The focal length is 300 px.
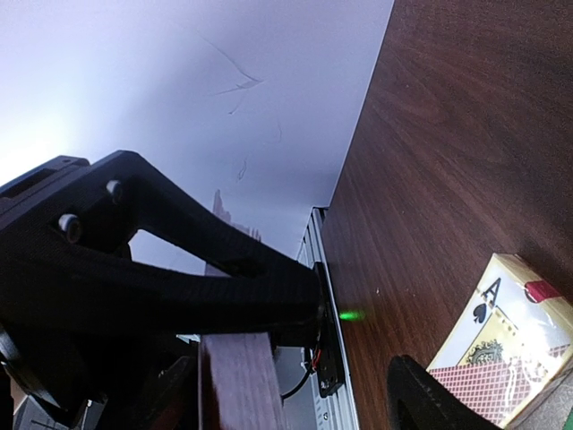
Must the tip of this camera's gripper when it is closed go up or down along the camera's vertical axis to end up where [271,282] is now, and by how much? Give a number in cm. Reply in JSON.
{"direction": "up", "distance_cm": 3.8}

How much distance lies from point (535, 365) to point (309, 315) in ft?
0.349

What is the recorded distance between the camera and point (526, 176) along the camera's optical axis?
0.418ft

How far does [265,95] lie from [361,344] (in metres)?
0.351

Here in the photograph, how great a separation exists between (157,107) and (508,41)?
44.9 centimetres

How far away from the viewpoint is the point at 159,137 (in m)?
0.450

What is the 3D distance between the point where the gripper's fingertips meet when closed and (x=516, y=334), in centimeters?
9.9

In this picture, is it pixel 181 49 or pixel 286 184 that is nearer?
pixel 181 49

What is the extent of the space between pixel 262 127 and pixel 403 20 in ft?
0.848

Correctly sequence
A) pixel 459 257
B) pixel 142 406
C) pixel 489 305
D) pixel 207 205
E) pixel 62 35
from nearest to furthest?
pixel 142 406
pixel 489 305
pixel 459 257
pixel 62 35
pixel 207 205

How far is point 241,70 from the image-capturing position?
392 millimetres

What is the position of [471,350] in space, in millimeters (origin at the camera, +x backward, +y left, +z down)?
(-127, -93, 71)

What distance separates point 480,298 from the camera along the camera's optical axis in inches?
5.11

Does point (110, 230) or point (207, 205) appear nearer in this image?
point (110, 230)

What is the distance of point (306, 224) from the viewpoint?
58.2 cm

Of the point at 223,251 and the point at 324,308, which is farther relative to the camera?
the point at 324,308

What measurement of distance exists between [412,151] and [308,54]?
21.9cm

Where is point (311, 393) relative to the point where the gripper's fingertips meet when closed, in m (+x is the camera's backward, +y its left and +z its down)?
(-0.319, -0.029, 0.224)

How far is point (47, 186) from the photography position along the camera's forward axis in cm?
6.3

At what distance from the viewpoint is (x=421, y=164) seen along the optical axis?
23.5cm

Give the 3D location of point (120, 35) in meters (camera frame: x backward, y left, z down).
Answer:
(-0.339, 0.247, -0.257)

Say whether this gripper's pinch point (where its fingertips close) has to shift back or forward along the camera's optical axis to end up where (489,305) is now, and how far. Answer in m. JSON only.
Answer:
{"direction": "forward", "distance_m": 0.031}

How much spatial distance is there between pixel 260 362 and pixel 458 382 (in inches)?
5.27

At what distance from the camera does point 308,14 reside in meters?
0.340

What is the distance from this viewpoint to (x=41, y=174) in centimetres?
7.3

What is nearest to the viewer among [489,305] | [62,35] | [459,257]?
[489,305]

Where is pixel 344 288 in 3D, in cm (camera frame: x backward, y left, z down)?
(-36.9, -6.7, 9.5)
